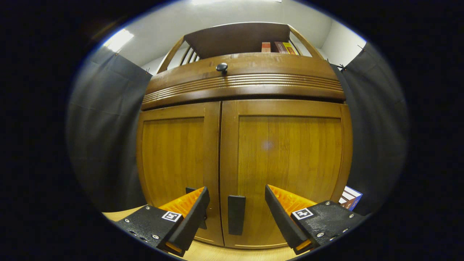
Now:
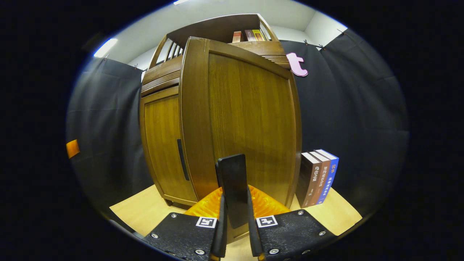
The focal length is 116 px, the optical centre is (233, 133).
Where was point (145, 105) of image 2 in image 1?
[145, 123]
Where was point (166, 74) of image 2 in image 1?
[177, 83]
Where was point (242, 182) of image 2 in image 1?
moved
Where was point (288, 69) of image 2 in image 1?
[341, 99]
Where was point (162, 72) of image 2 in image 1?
[171, 80]
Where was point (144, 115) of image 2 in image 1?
[141, 136]
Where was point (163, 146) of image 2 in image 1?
[164, 183]
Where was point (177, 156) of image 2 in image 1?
hidden
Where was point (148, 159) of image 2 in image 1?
[145, 190]
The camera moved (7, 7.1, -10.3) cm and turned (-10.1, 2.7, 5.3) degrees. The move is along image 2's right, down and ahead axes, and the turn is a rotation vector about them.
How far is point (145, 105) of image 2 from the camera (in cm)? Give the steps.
In image 1: (145, 123)
Lens distortion: too large to triangulate
Estimated depth: about 35.3 cm
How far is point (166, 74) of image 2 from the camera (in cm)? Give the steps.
In image 1: (177, 83)
Lens distortion: too large to triangulate
Estimated depth: about 33.5 cm
